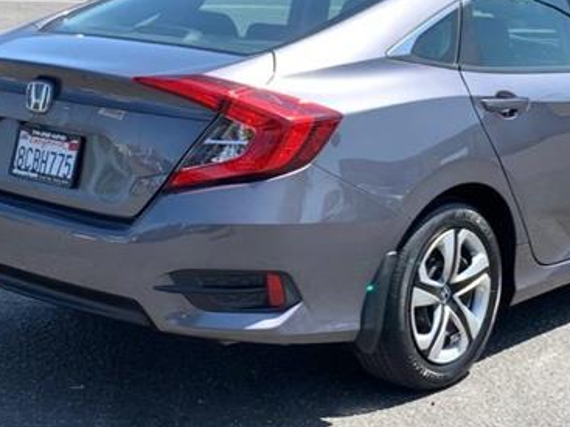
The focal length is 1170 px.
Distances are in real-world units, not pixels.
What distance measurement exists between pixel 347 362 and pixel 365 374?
157mm

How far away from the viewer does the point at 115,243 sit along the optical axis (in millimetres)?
3817

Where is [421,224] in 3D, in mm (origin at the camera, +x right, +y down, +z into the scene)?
(484, 39, 4139)

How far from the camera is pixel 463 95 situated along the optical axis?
14.0 ft

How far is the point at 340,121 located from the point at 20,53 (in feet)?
4.09

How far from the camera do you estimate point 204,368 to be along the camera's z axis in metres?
4.60

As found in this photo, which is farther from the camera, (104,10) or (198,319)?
(104,10)

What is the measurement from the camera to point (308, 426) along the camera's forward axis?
13.5 feet

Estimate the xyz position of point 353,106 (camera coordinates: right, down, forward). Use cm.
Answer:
(23, -36, 391)

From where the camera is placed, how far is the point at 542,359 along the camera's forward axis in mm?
4749

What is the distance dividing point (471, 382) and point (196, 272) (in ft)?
4.34

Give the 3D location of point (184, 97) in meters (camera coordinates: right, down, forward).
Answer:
(-0.32, -0.37, 3.79)

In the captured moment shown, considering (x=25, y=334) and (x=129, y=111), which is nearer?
(x=129, y=111)

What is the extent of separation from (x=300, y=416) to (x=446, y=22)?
5.14 feet

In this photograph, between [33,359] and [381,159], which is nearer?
[381,159]

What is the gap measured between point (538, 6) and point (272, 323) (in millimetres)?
1950

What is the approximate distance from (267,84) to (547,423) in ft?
5.11

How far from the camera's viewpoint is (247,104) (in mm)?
3736

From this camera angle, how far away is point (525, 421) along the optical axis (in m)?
4.15

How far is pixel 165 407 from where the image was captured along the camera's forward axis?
4.23 metres

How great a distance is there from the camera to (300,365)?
15.2 ft
